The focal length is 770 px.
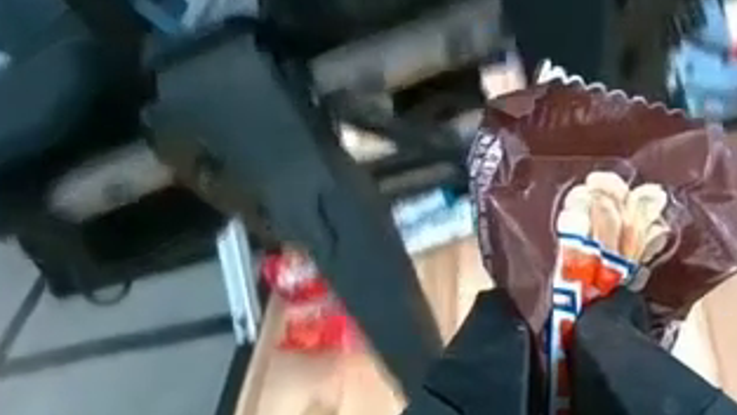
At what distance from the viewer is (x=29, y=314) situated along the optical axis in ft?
8.495

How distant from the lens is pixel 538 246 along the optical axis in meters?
0.102

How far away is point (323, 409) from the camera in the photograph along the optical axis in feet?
1.935

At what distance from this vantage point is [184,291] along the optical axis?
228.9 cm

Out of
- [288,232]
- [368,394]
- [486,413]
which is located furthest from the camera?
[368,394]

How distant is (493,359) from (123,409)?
2.122 meters

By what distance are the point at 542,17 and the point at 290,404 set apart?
0.520m

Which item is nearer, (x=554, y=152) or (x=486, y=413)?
(x=486, y=413)

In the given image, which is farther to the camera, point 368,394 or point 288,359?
point 288,359

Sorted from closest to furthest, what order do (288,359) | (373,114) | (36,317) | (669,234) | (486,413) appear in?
(486,413) → (669,234) → (373,114) → (288,359) → (36,317)

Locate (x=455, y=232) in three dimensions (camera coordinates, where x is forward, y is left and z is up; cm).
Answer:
(64.1, -7.5, -2.1)

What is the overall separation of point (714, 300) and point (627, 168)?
1.435 feet

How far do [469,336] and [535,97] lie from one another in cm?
4.1

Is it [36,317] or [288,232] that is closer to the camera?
[288,232]

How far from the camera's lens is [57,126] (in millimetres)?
157

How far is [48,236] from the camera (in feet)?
0.575

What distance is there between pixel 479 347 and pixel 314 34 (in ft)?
0.305

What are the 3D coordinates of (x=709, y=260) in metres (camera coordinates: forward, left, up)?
(0.101, -0.048, -0.007)

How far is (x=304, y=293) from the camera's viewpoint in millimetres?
679

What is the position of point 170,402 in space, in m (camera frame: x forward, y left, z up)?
(1.982, 0.474, -0.478)

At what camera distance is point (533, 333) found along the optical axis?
0.300 feet

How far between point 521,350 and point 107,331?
2.389 m

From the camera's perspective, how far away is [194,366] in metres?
2.043
